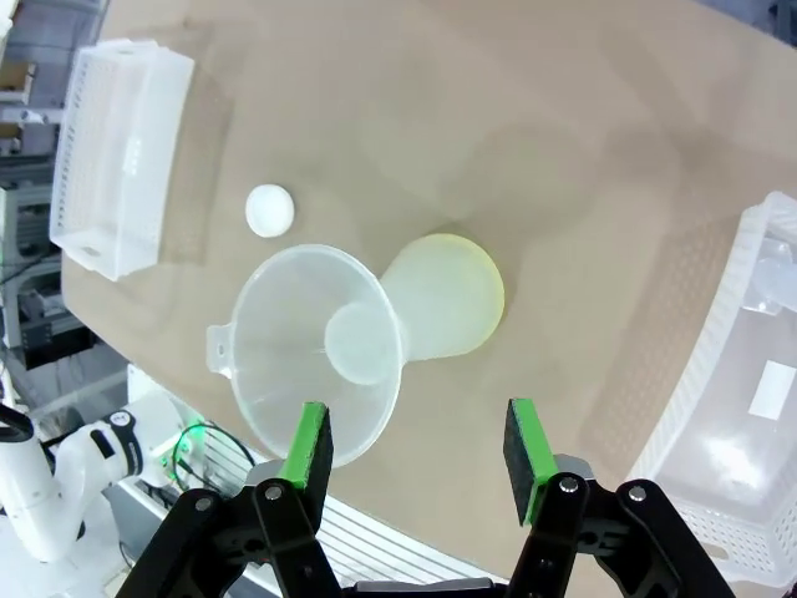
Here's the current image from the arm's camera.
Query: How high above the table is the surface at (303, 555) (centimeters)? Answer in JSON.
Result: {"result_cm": 32.0}
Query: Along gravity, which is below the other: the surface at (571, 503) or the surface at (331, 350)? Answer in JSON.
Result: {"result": "surface at (331, 350)"}
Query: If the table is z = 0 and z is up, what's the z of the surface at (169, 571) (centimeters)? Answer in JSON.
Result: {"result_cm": 33.8}
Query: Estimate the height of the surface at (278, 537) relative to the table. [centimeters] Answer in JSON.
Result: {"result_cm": 31.8}
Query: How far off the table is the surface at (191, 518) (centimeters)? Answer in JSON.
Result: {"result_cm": 32.4}
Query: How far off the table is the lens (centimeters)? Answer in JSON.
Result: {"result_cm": 37.6}
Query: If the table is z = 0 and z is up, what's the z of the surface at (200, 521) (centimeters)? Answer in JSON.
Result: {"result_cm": 32.3}
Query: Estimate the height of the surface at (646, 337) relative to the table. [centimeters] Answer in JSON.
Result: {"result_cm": 0.0}
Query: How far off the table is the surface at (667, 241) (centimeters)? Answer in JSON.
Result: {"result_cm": 0.0}
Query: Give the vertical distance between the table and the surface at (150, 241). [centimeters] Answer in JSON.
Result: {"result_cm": 1.5}
